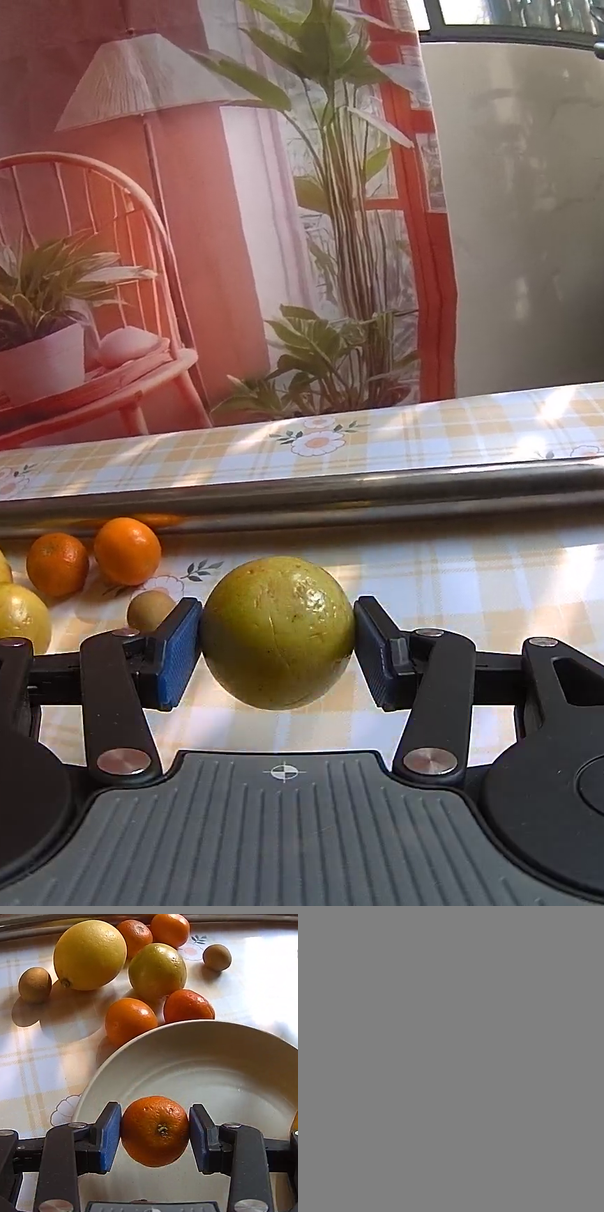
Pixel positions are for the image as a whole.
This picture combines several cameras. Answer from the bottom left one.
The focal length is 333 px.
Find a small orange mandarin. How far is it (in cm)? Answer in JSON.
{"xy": [155, 1131], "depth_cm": 13.2}
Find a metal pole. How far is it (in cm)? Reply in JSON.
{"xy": [27, 923], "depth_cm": 28.3}
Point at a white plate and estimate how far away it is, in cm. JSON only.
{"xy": [204, 1060], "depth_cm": 23.2}
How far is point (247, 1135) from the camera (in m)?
0.095
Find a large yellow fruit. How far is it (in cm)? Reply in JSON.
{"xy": [89, 955], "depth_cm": 23.5}
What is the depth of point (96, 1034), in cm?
24.3
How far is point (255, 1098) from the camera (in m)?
0.226
